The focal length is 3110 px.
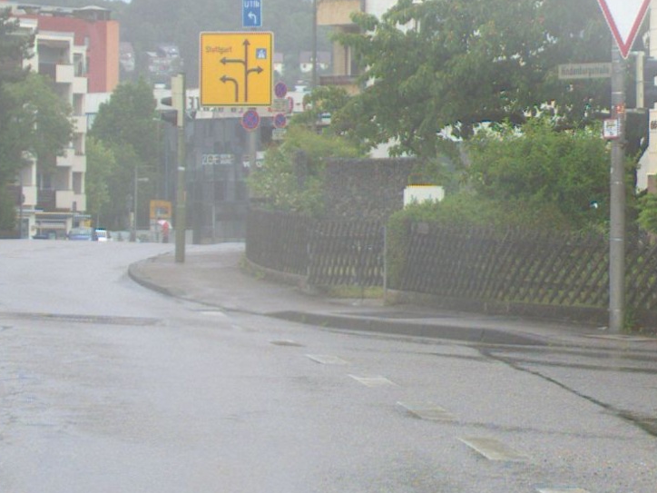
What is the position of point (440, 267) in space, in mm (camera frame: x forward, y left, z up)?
(35575, -1280, -241)

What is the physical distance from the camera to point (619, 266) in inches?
1275

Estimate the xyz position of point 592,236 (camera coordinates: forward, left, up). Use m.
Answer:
(35.89, -3.05, 0.12)

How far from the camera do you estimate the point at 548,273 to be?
33.3 m

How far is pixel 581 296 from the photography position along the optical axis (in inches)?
1301

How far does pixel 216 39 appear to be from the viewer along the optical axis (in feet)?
205

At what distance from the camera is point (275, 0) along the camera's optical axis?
205ft

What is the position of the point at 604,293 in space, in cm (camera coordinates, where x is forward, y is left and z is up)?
(3267, -291, -49)

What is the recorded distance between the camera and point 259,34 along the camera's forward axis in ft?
205

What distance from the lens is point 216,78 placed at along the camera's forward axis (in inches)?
2461

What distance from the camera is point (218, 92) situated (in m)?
62.5

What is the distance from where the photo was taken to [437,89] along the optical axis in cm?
4167
